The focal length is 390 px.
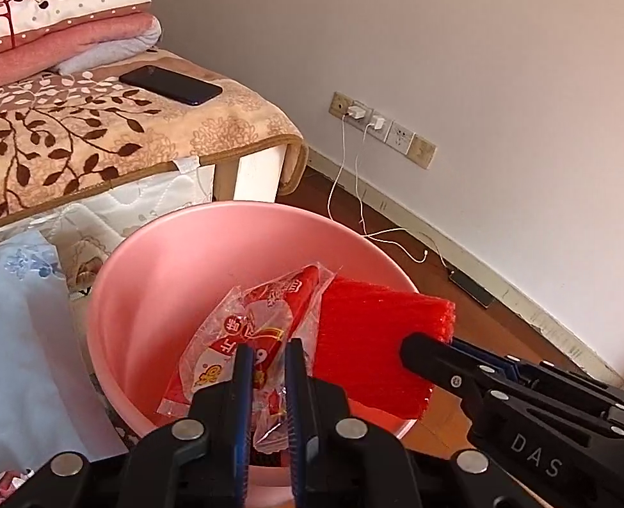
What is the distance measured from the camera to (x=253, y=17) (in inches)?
57.16

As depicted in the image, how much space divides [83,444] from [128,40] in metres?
0.65

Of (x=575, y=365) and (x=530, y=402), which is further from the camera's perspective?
(x=575, y=365)

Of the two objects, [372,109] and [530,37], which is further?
[372,109]

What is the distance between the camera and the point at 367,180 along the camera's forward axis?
1410 millimetres

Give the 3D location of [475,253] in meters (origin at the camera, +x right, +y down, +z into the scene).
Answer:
(0.549, -0.002, 1.240)

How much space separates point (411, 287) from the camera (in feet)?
0.93

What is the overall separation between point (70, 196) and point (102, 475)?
38.1 centimetres

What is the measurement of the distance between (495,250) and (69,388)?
4.120 ft

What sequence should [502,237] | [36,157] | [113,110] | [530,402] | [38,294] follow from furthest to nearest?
[502,237]
[113,110]
[36,157]
[38,294]
[530,402]

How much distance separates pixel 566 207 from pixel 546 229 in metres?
0.10

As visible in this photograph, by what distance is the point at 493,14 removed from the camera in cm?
91.5

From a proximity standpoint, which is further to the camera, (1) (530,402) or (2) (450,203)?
(2) (450,203)

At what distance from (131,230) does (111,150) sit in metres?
0.12

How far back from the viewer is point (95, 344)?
0.18m

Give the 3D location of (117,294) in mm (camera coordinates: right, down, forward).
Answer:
(-127, 27, 235)

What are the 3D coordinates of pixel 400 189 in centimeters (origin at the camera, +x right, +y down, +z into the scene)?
(30.9, -22.2, 133.7)

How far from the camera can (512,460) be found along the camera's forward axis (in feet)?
0.31

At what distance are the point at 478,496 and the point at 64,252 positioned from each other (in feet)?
1.56

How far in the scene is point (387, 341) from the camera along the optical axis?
0.606 ft

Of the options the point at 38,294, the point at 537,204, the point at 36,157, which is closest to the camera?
the point at 38,294

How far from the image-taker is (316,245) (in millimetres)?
330

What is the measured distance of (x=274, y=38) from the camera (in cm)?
143.2
